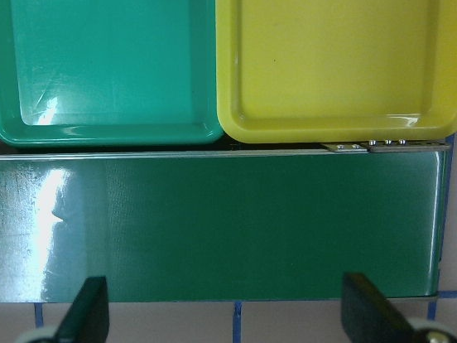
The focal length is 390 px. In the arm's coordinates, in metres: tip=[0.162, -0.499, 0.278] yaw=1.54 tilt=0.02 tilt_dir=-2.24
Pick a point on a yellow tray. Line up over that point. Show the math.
Yellow tray: pixel (336, 36)
Going straight down, the gripper lands at: (209, 181)
Error right in the image ≈ 0.140 m
Error up in the image ≈ 0.144 m
Image right, in the arm's axes = (cos(yaw), sin(yaw)) = (cos(1.54), sin(1.54)) = (0.031, 1.000)
Image up, in the arm's axes = (-sin(yaw), cos(yaw)) = (-1.000, 0.031)
Move = error right * image right + error up * image up = 0.140 * (0.031, 1.000) + 0.144 * (-1.000, 0.031) = (-0.140, 0.144) m
Target = tip + move = (0.162, -0.499) + (-0.140, 0.144) = (0.022, -0.355) m
Length of the move = sqrt((-0.140)^2 + 0.144^2) = 0.201 m
Lined up before moving (within 0.02 m)? 0.201 >= 0.02, so no
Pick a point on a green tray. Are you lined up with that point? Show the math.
Green tray: pixel (98, 32)
Going straight down, the gripper lands at: (209, 181)
Error right in the image ≈ -0.116 m
Error up in the image ≈ 0.154 m
Image right, in the arm's axes = (cos(yaw), sin(yaw)) = (cos(1.54), sin(1.54)) = (0.031, 1.000)
Image up, in the arm's axes = (-sin(yaw), cos(yaw)) = (-1.000, 0.031)
Move = error right * image right + error up * image up = -0.116 * (0.031, 1.000) + 0.154 * (-1.000, 0.031) = (-0.158, -0.111) m
Target = tip + move = (0.162, -0.499) + (-0.158, -0.111) = (0.004, -0.610) m
Length of the move = sqrt((-0.158)^2 + (-0.111)^2) = 0.193 m
Lined up (within 0.02 m)? 0.193 >= 0.02, so no
